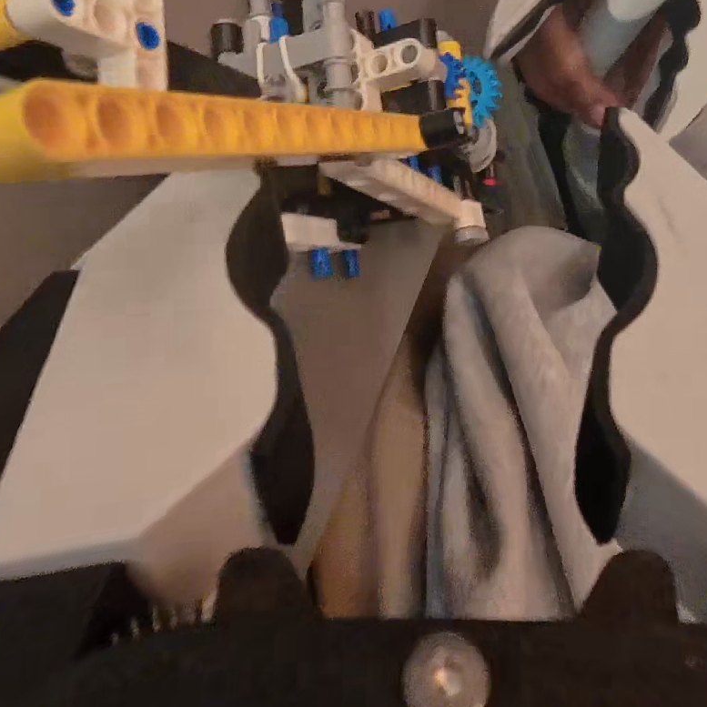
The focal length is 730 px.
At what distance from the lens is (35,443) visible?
0.259 ft

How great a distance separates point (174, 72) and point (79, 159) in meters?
0.074

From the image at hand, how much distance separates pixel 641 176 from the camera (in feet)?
0.336

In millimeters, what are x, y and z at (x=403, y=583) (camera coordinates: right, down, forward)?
(18, 68, 255)

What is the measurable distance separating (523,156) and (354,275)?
0.243 meters

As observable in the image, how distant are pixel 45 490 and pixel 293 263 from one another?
0.137 meters

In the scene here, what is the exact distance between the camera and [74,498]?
0.075 m

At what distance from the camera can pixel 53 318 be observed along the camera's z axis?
0.091 m

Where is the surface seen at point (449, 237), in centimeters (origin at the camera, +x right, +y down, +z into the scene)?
(4.2, -5.2, 31.6)

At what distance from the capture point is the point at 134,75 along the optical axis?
109 millimetres

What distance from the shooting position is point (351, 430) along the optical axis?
0.226 m

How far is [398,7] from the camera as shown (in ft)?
0.940

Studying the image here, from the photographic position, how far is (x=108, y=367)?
8.5 cm

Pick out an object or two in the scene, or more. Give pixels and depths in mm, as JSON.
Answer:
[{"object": "part-built lego assembly", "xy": [340, 63], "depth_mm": 157}, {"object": "long yellow beam", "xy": [189, 129], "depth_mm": 85}, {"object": "white connector", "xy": [95, 6], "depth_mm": 104}]
